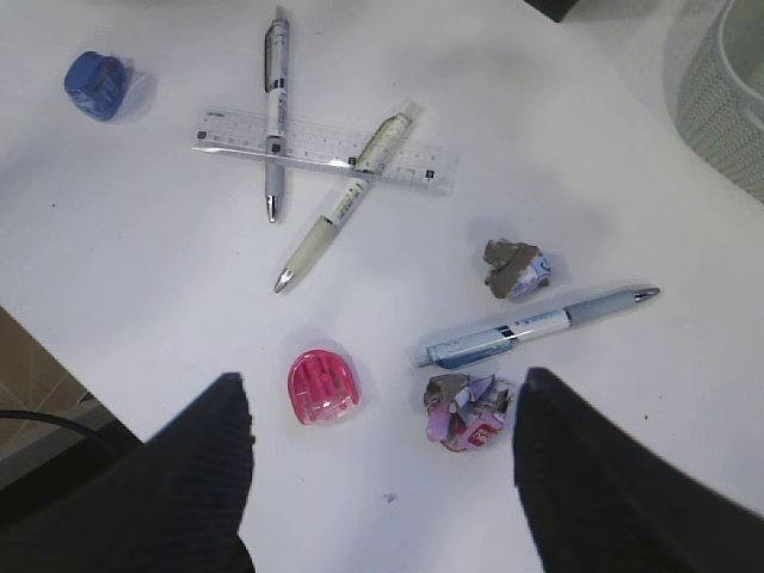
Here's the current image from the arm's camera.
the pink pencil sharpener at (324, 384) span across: 4cm
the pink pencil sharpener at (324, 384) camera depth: 34cm
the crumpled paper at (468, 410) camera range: 32cm
